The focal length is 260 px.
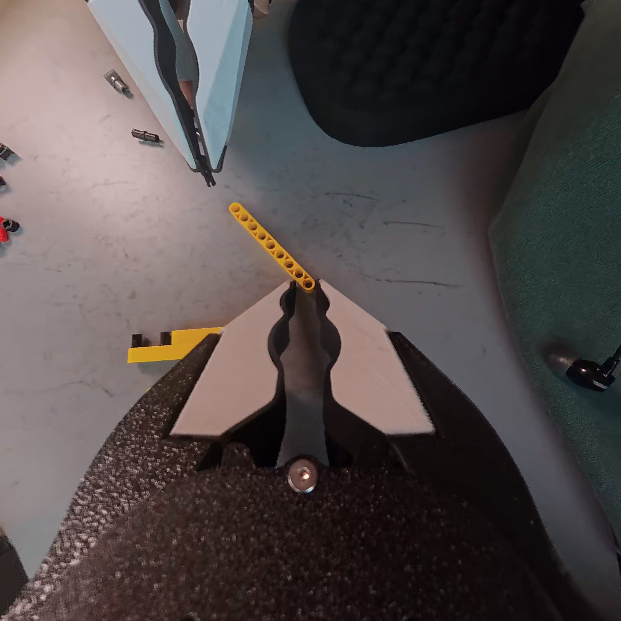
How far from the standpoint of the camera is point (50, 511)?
136 mm

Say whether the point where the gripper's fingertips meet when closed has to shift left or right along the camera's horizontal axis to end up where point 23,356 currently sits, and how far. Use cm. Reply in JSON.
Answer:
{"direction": "left", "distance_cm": 16.6}

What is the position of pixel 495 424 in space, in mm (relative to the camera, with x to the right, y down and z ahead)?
(99, 61, 140)

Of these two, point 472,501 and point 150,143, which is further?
point 150,143

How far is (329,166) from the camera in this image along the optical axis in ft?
0.56

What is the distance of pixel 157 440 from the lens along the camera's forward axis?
6.2cm

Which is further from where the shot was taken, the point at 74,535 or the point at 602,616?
the point at 602,616

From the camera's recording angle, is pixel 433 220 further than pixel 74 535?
Yes

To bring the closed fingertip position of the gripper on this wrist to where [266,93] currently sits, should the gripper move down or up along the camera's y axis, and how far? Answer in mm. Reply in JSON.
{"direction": "up", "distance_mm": 135}

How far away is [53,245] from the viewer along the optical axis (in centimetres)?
16.2

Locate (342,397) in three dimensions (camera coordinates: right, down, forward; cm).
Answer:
(0.9, 2.4, 7.3)

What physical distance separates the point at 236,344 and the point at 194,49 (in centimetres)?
12.3

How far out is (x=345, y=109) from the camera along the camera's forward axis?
0.16m

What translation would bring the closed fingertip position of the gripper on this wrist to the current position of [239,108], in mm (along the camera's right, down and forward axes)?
(-48, -124, 25)

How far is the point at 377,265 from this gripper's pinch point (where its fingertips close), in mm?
43

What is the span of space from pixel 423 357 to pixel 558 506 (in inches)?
5.14

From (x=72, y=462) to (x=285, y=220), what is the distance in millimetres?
179

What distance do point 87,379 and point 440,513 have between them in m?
0.18

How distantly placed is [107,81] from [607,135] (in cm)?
27.7

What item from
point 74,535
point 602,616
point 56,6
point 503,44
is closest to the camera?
point 74,535

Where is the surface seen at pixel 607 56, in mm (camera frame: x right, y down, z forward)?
(106, -90, 93)

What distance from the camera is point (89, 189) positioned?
0.17 metres

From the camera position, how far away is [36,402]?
0.479 feet

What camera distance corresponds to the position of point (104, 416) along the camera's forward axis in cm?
14.4

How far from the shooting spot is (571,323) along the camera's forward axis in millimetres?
120

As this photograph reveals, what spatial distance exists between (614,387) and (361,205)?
0.15 metres

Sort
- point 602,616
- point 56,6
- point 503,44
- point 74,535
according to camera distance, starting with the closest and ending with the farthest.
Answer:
1. point 74,535
2. point 602,616
3. point 503,44
4. point 56,6
